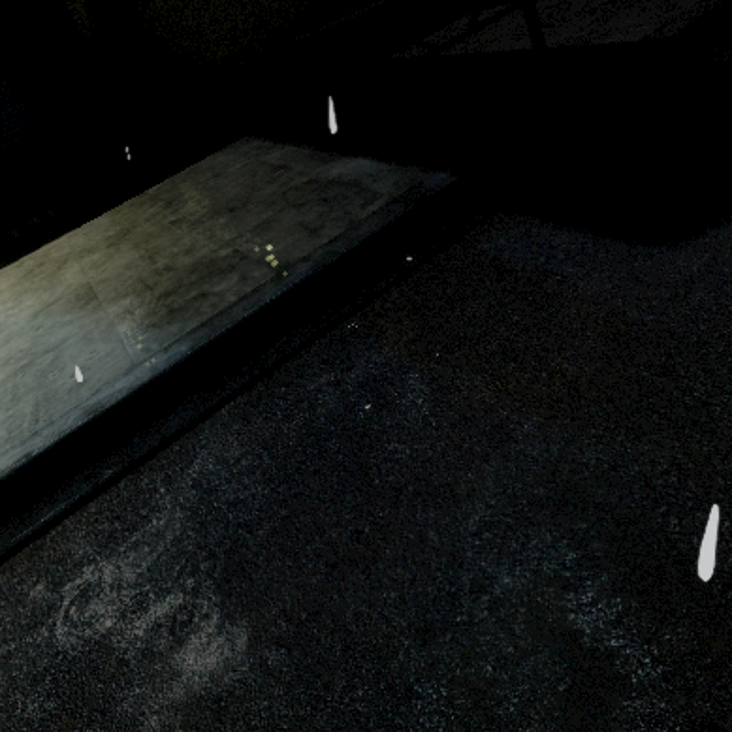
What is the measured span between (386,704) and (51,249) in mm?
7738

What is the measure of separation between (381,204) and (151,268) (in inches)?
98.3

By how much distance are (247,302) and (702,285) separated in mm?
3111

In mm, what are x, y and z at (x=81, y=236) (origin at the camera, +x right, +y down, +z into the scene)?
(-3730, -1748, 8117)

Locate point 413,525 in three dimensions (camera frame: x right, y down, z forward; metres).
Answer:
(0.23, 0.73, 2.84)

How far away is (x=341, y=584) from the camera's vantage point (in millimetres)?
2769

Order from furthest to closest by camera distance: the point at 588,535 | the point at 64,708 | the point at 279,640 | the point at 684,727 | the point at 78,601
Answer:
the point at 78,601, the point at 64,708, the point at 279,640, the point at 588,535, the point at 684,727

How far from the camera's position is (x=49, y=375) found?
504 centimetres

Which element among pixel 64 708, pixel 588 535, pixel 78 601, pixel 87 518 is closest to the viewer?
pixel 588 535

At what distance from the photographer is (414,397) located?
3.50m

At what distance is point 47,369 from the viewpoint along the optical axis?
16.9 feet

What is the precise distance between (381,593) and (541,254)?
253cm

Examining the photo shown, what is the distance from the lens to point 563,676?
83.5 inches

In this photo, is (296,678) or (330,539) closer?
(296,678)

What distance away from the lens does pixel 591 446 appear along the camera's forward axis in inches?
108

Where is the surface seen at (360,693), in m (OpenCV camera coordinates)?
(-0.01, 1.21, 2.38)

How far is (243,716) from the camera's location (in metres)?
2.51

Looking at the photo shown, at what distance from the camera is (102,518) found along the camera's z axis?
12.5 feet

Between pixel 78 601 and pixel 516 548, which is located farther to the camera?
pixel 78 601

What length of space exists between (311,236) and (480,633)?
3.67m

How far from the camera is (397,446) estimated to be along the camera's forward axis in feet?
10.7

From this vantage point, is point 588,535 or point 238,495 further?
point 238,495

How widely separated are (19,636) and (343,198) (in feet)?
13.2
